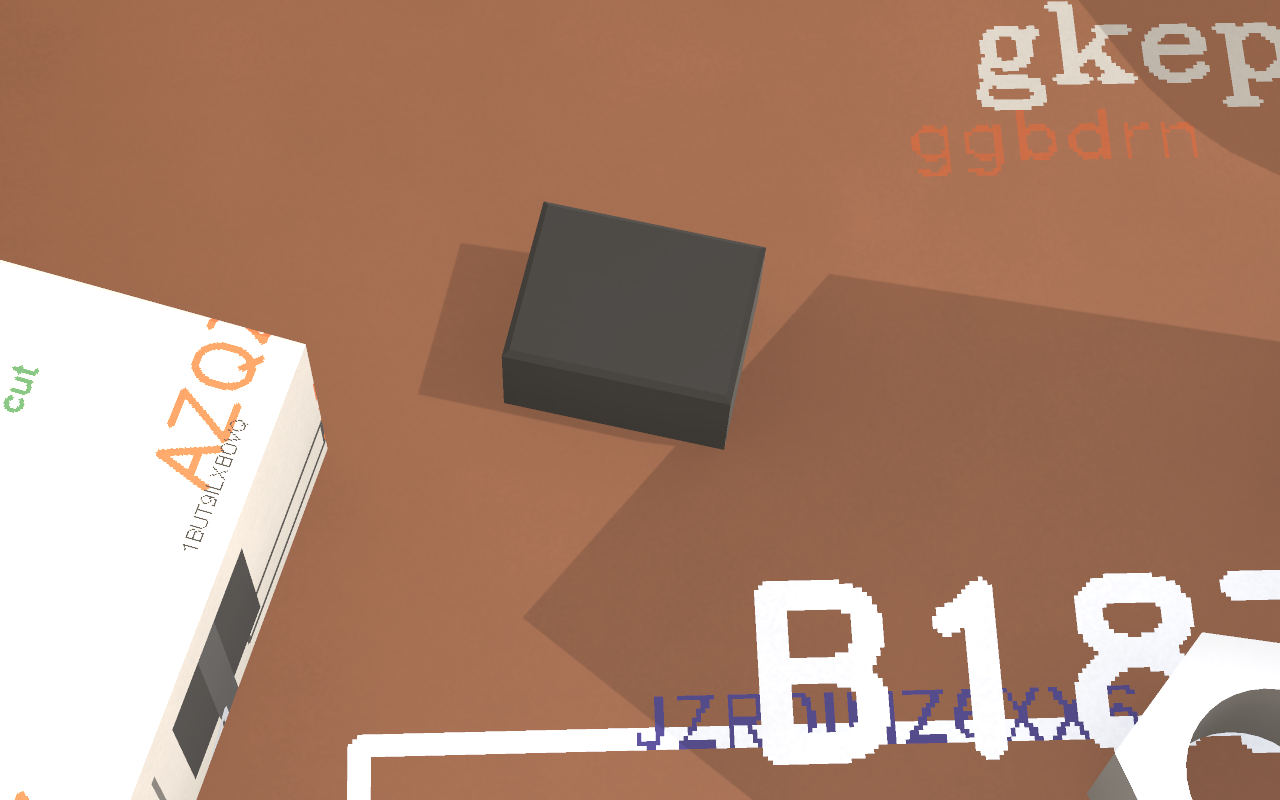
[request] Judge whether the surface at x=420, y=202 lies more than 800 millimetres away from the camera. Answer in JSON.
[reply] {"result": false}
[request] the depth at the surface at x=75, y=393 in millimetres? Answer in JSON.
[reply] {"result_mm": 343}
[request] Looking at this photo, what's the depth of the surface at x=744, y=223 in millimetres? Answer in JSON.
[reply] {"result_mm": 400}
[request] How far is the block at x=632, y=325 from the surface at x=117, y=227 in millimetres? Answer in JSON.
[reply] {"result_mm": 86}
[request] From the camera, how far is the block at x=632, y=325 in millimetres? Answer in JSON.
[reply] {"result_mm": 372}
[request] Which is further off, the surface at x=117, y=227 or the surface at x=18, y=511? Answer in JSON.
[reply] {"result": "surface at x=117, y=227"}
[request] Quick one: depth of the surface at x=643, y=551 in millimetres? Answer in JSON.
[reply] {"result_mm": 376}
